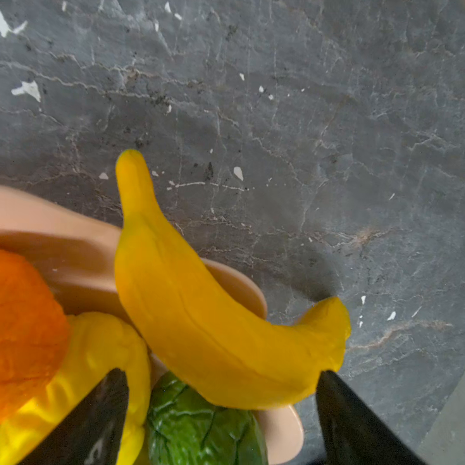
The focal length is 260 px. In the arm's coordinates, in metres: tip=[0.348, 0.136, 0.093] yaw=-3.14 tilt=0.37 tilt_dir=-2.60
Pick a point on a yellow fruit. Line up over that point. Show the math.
Yellow fruit: pixel (107, 346)
Spot straight below the gripper: (181, 279)
Error right in the image ≈ -0.042 m
Error up in the image ≈ -0.006 m
Image right, in the arm's axes = (cos(yaw), sin(yaw)) = (cos(-3.14), sin(-3.14)) = (-1.000, -0.002)
Image up, in the arm's axes = (-sin(yaw), cos(yaw)) = (0.002, -1.000)
Move = error right × image right + error up × image up = -0.042 × (-1.000, -0.002) + (-0.006) × (0.002, -1.000) = (0.042, 0.006) m
Goal = tip + move = (0.348, 0.136) + (0.042, 0.006) = (0.390, 0.142) m
Length of the move = √(0.042² + 0.006²) = 0.042 m
Already lined up (within 0.02 m)? 0.042 ≥ 0.02, so no
